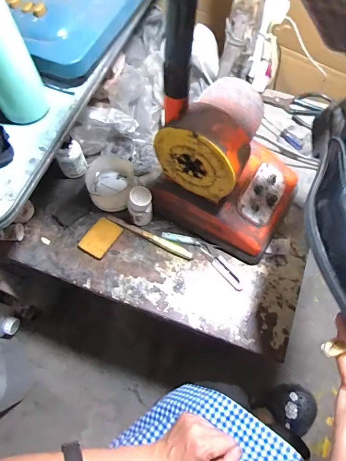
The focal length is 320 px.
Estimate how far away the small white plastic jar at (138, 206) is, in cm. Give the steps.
Opposite edges: (139, 185), (140, 226)
True size across the line of sight ≈ 7.3 cm
Size in pixels = √((140 − 139)² + (226 − 185)²) = 41 px
Depth = focal length × true size / size in pixels = 320 × 7.3 / 41 = 57.0 cm
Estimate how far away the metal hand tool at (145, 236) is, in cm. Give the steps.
Opposite edges: (105, 217), (192, 257)
True size across the line of sight ≈ 17.7 cm
Size in pixels = √((192 − 105)² + (257 − 217)²) = 96 px
Depth = focal length × true size / size in pixels = 320 × 17.7 / 96 = 59.0 cm
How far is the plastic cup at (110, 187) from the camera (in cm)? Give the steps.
Opposite edges: (110, 154), (110, 212)
True size across the line of sight ≈ 10.9 cm
Size in pixels = 212 − 154 = 58 px
Depth = focal length × true size / size in pixels = 320 × 10.9 / 58 = 60.1 cm
